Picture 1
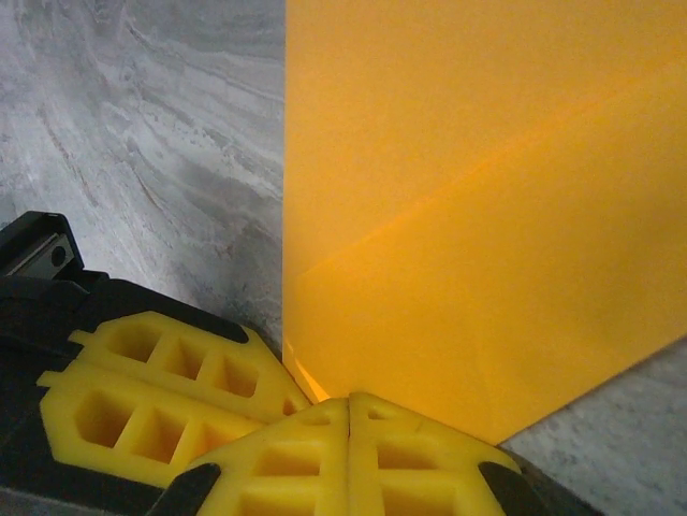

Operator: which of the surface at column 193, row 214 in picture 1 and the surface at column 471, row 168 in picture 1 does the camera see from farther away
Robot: the surface at column 193, row 214 in picture 1
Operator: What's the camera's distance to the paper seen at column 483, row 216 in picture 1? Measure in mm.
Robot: ~60mm
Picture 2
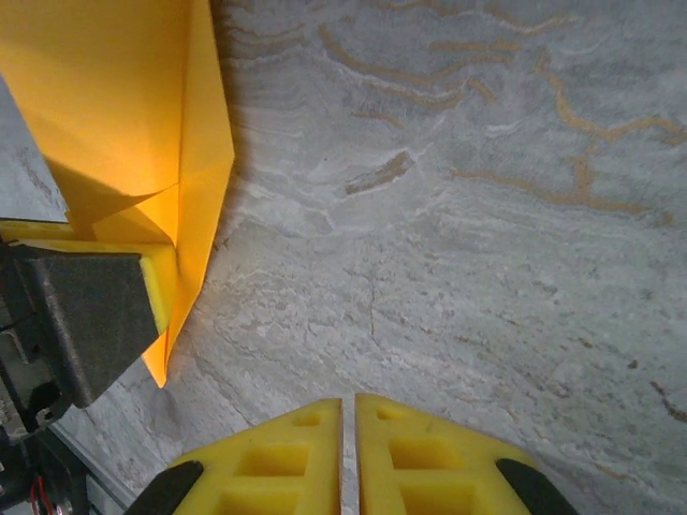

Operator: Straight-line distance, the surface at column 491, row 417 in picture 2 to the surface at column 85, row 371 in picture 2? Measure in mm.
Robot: ~134mm
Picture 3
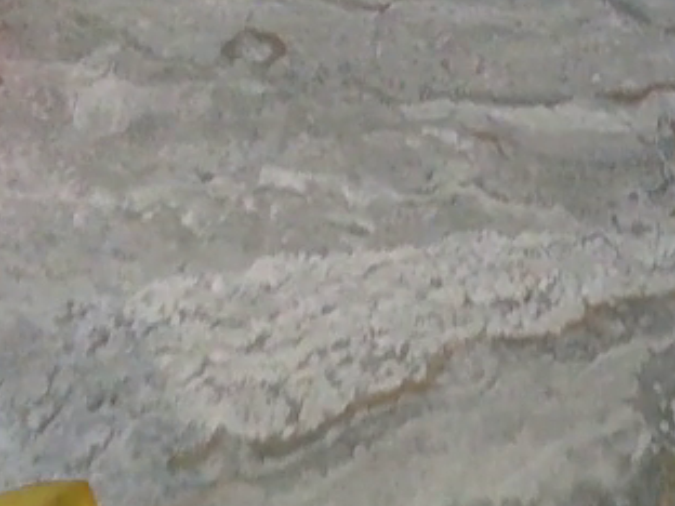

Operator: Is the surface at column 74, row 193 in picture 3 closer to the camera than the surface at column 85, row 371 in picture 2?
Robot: no
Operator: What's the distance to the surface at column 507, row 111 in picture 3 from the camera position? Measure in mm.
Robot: ~186mm
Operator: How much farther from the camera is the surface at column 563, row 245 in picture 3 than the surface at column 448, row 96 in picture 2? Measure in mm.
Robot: 65mm
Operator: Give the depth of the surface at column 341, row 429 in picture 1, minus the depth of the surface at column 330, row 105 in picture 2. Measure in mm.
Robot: -54mm
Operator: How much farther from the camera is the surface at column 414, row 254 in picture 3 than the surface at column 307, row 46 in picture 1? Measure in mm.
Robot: 90mm
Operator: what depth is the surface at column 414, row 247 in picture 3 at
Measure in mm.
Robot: ~171mm
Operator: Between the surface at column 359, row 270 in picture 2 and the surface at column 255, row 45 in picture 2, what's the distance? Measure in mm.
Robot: ~87mm
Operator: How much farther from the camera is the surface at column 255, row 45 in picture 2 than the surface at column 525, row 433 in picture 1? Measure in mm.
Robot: 80mm
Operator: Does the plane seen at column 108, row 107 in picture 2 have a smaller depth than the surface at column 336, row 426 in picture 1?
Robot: no
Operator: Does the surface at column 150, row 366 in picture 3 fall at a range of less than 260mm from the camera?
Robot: yes
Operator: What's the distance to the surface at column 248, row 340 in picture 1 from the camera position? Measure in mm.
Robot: ~112mm
